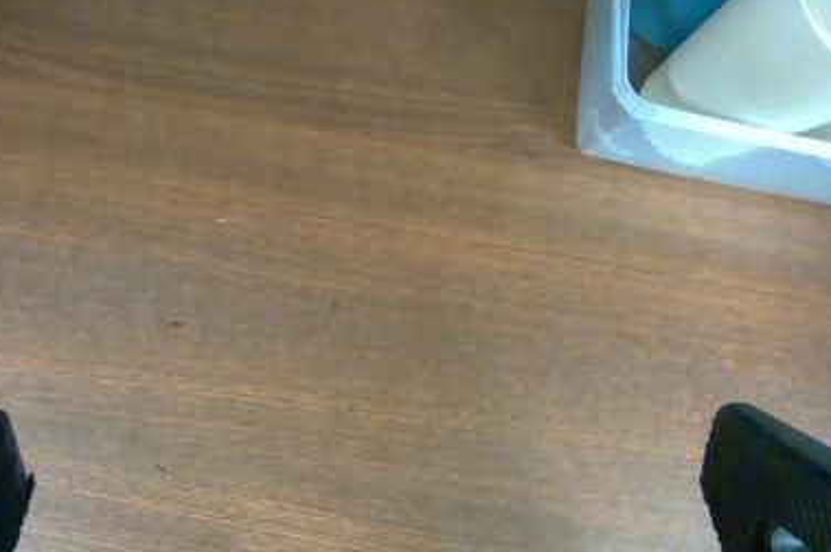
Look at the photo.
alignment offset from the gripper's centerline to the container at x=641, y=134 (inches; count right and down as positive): 6, 3
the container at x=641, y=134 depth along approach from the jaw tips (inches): 12
